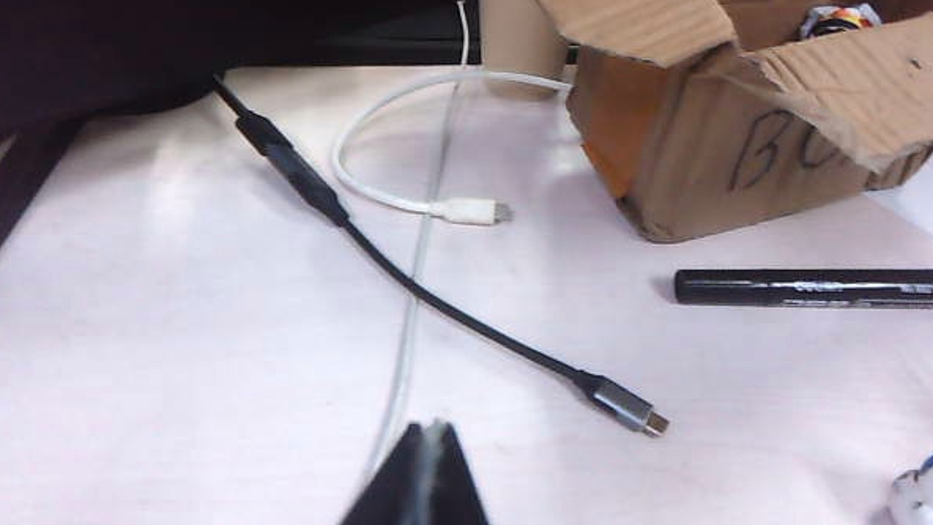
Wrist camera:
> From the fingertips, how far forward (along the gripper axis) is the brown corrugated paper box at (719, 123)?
I'd say 207mm.
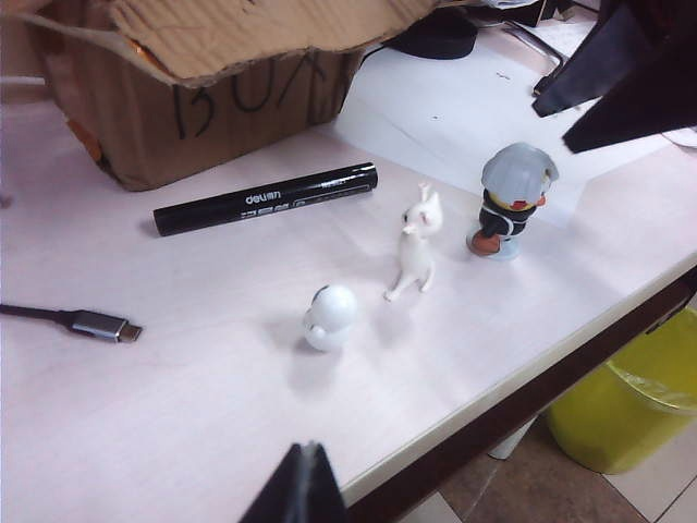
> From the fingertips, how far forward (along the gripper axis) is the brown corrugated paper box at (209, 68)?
I'd say 138mm.
